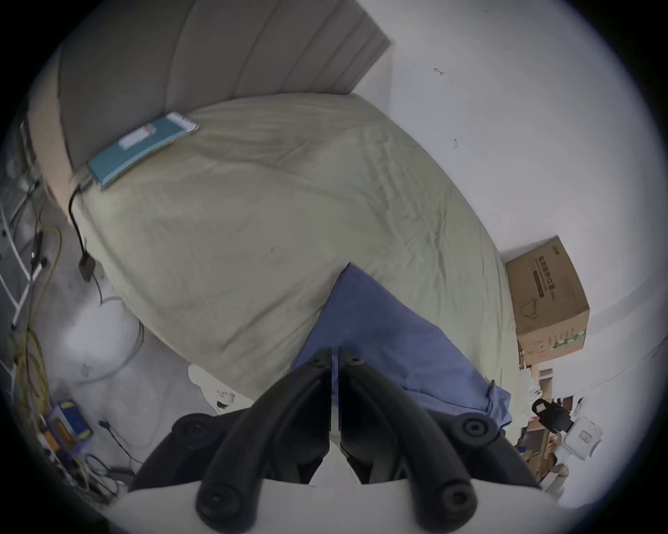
Query: Please compare the spot at pixel (x=352, y=109) and the spot at pixel (x=312, y=237) and say which is nearer to the camera.
Result: The spot at pixel (x=312, y=237).
Query: The spot at pixel (x=291, y=398) and the spot at pixel (x=205, y=166): which is further from the camera?
Result: The spot at pixel (x=205, y=166).
Query: is the spot at pixel (x=340, y=224) further away than 10 cm from cam
Result: Yes.
Query: In terms of distance to the camera, which is greater: the spot at pixel (x=485, y=349) or the spot at pixel (x=416, y=259)?
Result: The spot at pixel (x=485, y=349).
